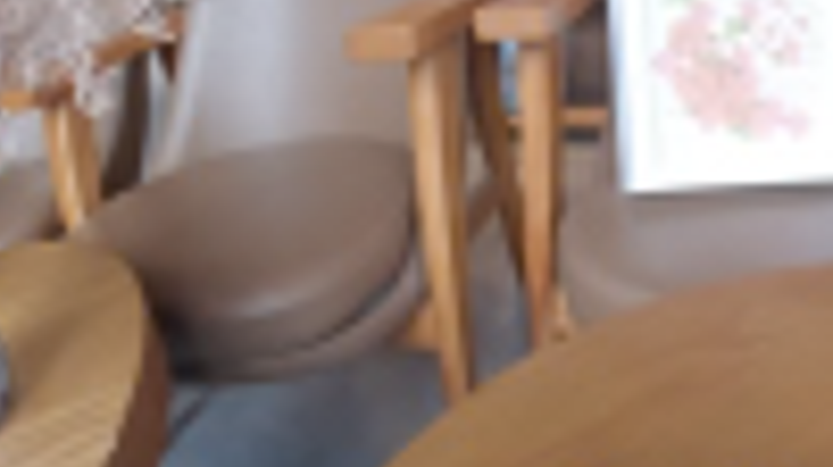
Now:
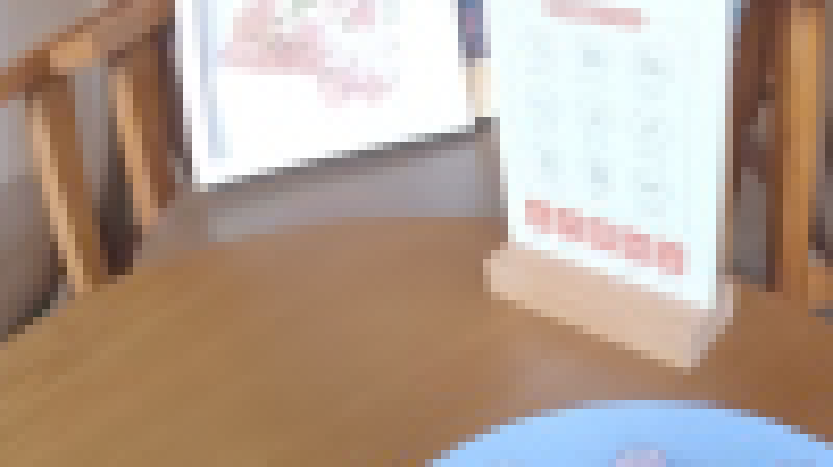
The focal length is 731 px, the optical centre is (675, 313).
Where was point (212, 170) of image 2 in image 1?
[645, 177]
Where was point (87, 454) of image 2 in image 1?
[832, 453]
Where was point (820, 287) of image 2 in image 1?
out of view
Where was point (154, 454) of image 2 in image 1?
out of view
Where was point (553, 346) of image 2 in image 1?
out of view
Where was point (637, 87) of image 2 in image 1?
out of view
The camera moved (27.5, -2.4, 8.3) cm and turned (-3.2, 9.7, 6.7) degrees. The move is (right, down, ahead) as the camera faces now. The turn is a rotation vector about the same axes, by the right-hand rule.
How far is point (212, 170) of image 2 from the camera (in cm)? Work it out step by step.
Same point in image 1: (645, 177)
Lens distortion: too large to triangulate
Depth: about 58.0 cm
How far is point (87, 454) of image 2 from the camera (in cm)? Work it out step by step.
Same point in image 1: (832, 453)
Lens distortion: too large to triangulate
Depth: about 23.2 cm
